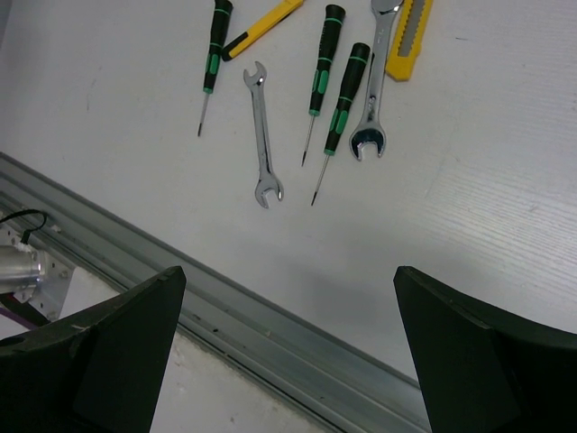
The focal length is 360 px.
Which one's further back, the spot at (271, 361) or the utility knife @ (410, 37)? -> the spot at (271, 361)
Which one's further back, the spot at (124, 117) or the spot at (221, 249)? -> the spot at (124, 117)
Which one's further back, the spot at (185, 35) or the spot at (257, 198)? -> the spot at (185, 35)
